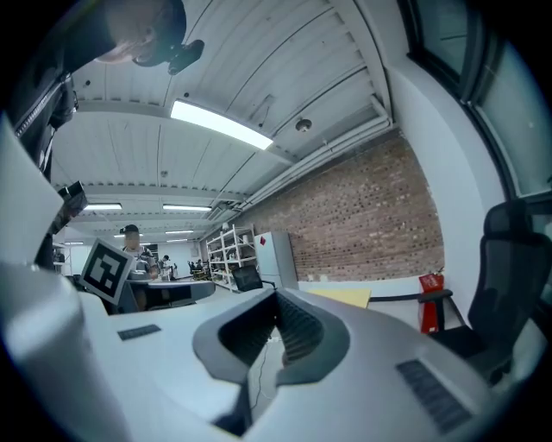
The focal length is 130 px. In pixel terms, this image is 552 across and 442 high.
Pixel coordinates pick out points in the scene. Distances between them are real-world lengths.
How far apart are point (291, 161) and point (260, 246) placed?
5.669 ft

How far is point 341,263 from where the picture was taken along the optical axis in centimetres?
202.5

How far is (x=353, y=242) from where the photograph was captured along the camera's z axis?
1.89 metres

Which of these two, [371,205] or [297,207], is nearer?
[371,205]

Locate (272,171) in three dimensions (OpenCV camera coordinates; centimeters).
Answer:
(-11.0, -112.8, 275.9)

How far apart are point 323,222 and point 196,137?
2386 millimetres

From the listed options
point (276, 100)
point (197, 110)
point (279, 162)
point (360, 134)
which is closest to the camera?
point (197, 110)

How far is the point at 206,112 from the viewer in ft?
2.98

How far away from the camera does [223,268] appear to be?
4.69 m

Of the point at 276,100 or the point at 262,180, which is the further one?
the point at 262,180

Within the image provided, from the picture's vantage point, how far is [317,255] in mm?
2325

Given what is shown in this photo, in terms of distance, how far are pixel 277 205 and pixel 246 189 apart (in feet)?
3.27

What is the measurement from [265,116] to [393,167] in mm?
1899

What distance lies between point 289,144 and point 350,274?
2414 millimetres

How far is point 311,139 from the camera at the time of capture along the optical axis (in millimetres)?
1985

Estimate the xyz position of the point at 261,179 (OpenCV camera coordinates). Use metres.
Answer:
(-0.388, -1.022, 3.030)

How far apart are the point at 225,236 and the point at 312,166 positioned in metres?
3.01

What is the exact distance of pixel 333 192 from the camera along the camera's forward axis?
2104 millimetres

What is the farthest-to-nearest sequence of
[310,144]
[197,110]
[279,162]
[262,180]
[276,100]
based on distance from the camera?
[262,180]
[279,162]
[310,144]
[276,100]
[197,110]

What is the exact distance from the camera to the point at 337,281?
2051 mm

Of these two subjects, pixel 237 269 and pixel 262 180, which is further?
pixel 262 180

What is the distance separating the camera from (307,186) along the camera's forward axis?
245.4cm

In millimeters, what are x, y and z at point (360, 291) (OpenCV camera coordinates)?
(640, 535, 857)
